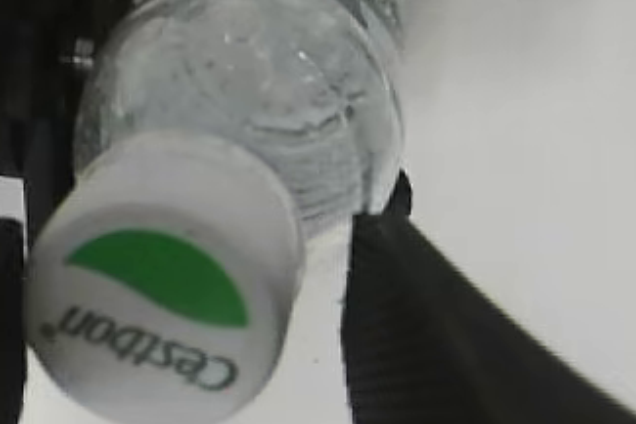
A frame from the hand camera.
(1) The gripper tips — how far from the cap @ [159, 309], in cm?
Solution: 2.2 cm
